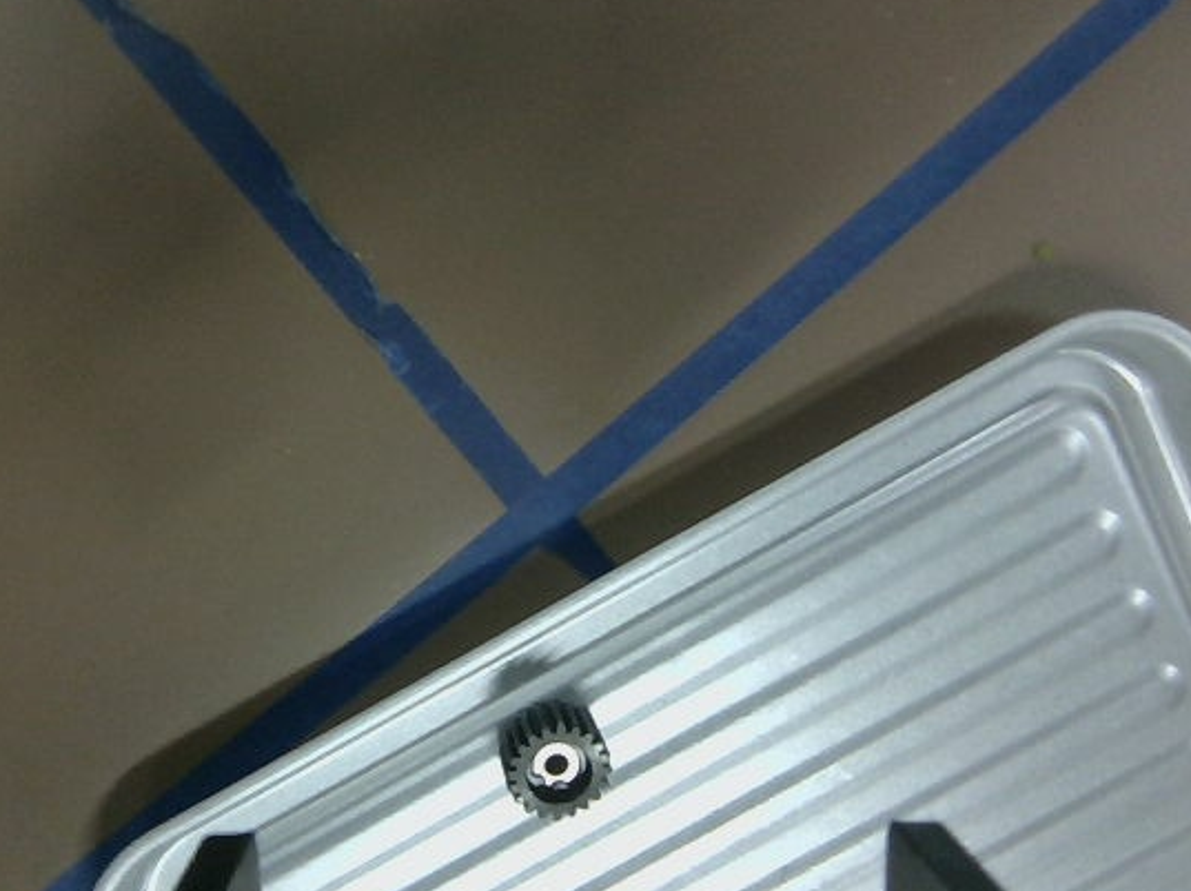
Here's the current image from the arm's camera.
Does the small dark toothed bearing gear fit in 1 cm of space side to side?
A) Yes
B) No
B) No

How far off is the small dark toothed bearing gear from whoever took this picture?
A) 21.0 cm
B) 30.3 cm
A) 21.0 cm

